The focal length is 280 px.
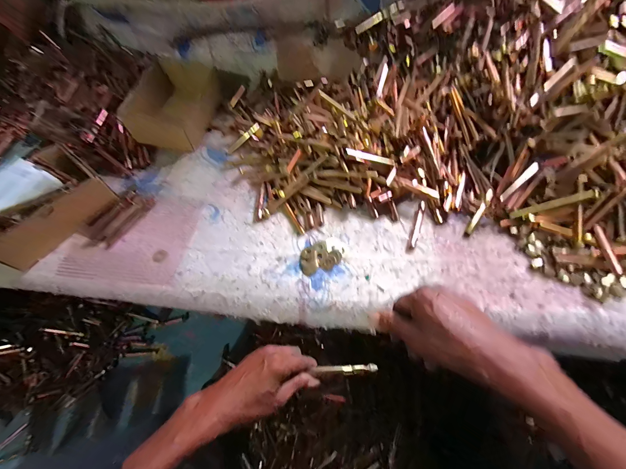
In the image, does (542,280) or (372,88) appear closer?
(542,280)

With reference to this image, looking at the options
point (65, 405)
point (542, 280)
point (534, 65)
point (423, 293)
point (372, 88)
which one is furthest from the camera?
point (65, 405)

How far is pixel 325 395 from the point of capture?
559 mm

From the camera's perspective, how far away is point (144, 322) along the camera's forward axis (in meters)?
0.886

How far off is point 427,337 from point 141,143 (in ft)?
2.038

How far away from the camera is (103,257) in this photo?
17.46 inches

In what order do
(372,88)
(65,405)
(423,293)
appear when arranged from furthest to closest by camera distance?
(65,405) > (372,88) > (423,293)

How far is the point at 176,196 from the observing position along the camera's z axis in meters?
0.507

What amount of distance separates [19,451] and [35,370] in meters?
0.193

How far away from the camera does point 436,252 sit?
0.414 m

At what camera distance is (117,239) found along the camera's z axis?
456 millimetres

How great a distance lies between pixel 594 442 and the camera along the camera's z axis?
0.599ft

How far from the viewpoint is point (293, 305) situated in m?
0.387

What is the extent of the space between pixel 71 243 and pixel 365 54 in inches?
25.81

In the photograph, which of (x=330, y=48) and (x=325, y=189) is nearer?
(x=325, y=189)

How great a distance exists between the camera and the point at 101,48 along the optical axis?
2.250ft

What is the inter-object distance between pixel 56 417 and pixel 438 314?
3.458 ft

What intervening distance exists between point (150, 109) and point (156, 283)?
0.402 meters

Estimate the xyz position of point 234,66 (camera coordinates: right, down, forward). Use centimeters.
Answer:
(-21.2, -44.9, 73.7)

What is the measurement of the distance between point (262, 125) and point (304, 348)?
0.567 m

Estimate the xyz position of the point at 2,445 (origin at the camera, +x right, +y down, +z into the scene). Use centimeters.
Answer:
(-80.4, 54.8, 71.1)

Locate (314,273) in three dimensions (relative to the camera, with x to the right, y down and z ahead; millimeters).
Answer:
(2, 59, 408)

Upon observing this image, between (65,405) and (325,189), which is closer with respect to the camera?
(325,189)
